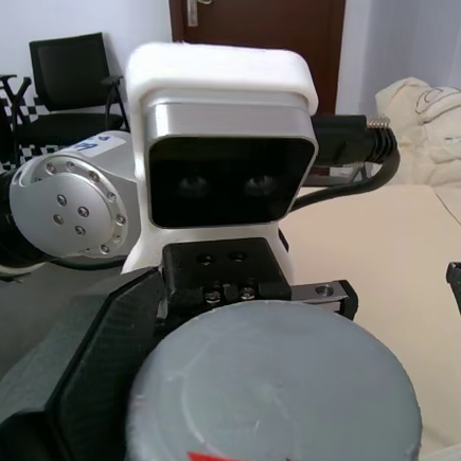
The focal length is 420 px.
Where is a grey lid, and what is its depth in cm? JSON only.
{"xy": [267, 384], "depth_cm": 7.2}
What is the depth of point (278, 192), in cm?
12.8
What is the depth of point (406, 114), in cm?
115.9
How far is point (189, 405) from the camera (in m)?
0.068
